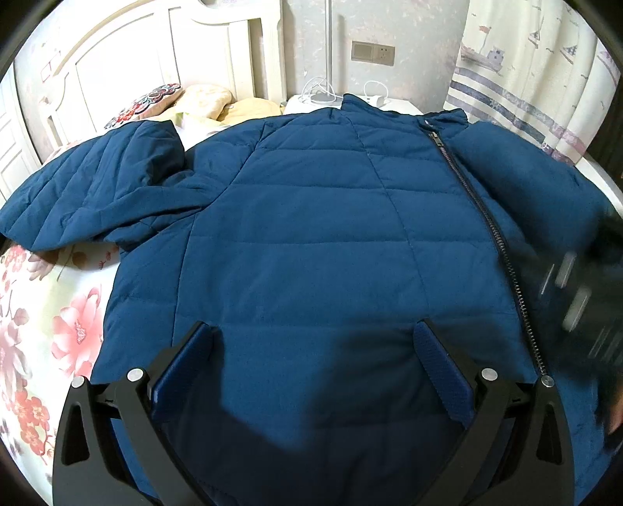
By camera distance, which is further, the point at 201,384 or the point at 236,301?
the point at 236,301

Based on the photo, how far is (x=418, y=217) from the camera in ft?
0.489

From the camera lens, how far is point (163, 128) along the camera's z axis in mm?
179

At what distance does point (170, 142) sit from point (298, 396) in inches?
9.07

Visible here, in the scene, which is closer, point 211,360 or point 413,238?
point 211,360

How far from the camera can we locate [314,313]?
11.0cm

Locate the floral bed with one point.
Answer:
(58, 331)

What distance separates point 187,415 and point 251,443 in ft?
0.105

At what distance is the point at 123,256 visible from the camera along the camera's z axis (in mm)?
129

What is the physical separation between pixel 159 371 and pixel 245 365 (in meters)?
0.040

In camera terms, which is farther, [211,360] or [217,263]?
[217,263]

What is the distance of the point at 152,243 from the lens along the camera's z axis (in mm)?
134

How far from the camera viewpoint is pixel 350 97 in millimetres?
276

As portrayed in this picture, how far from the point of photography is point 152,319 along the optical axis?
0.347 ft

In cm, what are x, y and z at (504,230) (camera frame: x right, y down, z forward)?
(14.8, -2.2, 14.2)

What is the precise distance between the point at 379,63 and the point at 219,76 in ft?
2.109

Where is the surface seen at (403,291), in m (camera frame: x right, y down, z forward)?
(0.046, 0.017, 0.116)

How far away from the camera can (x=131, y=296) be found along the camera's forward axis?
112mm
